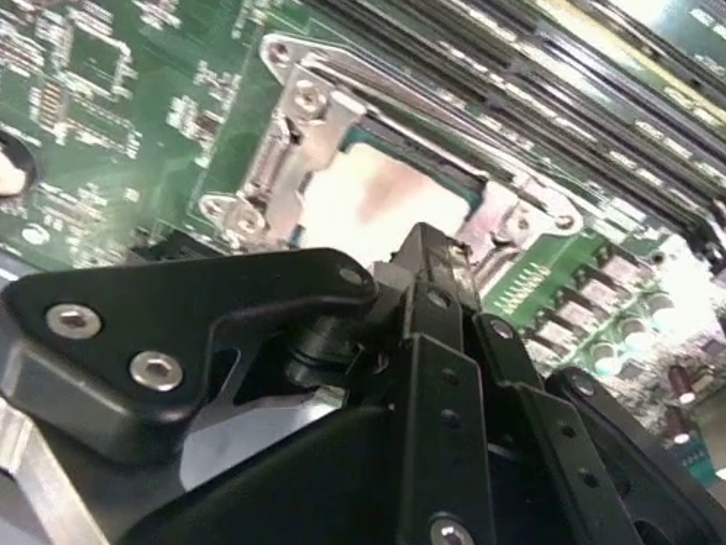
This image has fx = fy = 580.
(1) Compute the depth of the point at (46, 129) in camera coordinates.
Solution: 18.5 cm
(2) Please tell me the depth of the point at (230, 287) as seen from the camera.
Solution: 9.3 cm
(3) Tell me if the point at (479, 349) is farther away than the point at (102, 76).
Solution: no
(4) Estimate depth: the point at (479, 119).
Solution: 15.7 cm
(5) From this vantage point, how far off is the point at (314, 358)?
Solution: 10.7 cm
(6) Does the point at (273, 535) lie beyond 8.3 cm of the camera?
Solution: no
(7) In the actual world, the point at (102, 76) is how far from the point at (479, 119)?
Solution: 10.9 cm
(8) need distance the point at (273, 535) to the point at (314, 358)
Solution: 4.7 cm
